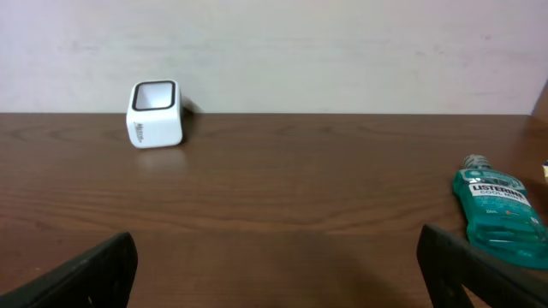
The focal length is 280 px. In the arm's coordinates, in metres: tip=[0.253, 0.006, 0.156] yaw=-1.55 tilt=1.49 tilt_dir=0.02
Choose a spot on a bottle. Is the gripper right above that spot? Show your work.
Bottle: pixel (505, 228)
Going straight down, the gripper lands: below the picture
Gap right in the picture ≈ 0.236 m
Gap up in the picture ≈ 0.144 m
Picture right, in the arm's axes = (cos(yaw), sin(yaw)) = (cos(-1.55), sin(-1.55)) = (0.021, -1.000)
Picture up, in the arm's axes = (-sin(yaw), cos(yaw)) = (1.000, 0.021)
Move = gap right · picture right + gap up · picture up = 0.236 · (0.021, -1.000) + 0.144 · (1.000, 0.021) = (0.149, -0.233) m
New position = tip + move = (0.253, 0.006) + (0.149, -0.233) = (0.402, -0.227) m
Distance to move = √(0.149² + (-0.233)²) = 0.277 m
Lined up (within 0.02 m)? 0.277 ≥ 0.02, so no
